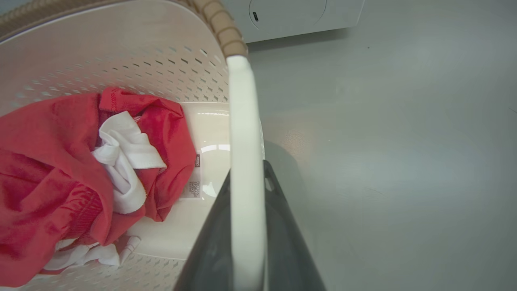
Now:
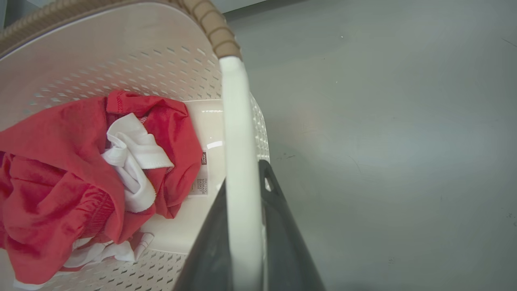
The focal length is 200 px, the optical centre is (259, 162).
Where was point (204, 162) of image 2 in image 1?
moved
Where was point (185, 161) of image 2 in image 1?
moved
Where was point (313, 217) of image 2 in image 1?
out of view
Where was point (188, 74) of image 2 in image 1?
moved
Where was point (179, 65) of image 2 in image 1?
moved
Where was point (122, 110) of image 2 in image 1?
moved
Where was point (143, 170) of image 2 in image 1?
moved
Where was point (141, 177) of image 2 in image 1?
moved
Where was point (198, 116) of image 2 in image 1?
moved
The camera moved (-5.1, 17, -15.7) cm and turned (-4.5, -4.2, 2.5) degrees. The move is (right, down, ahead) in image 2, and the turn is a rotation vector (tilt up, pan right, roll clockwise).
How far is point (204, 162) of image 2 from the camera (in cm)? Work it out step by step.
In image 1: it moved, so can't triangulate
Depth ≈ 23.2 cm
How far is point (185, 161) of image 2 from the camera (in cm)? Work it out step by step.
In image 1: it moved, so can't triangulate
Depth ≈ 21.3 cm
